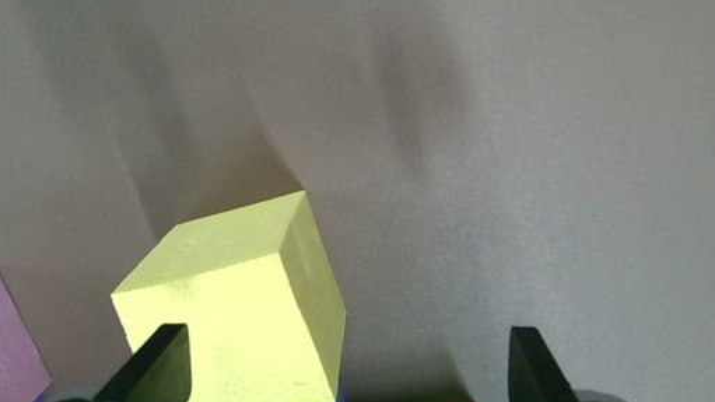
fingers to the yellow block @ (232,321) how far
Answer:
About 4.0 cm
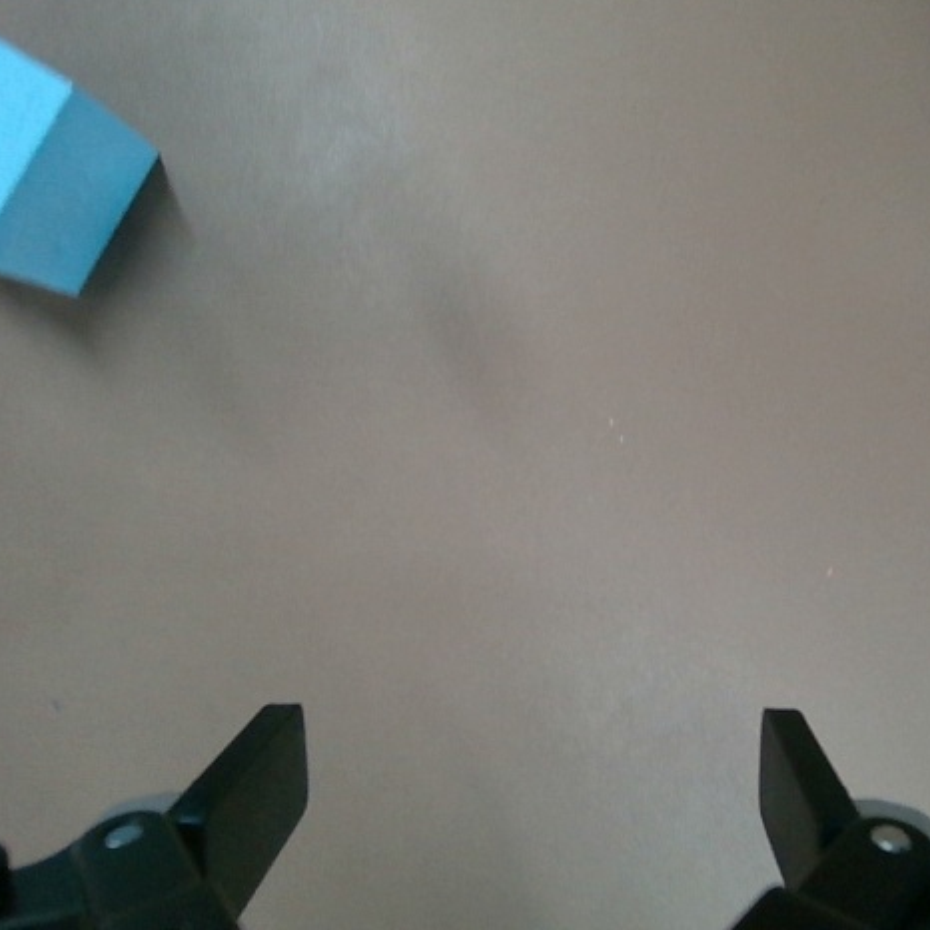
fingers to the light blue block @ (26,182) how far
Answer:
About 21.6 cm
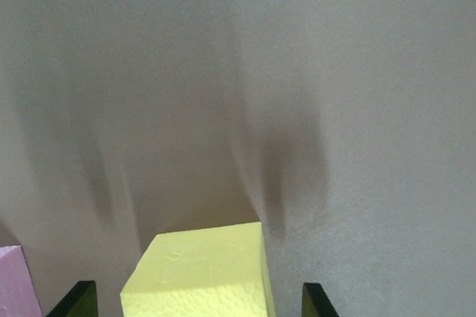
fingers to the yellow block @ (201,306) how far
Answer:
About 3.3 cm
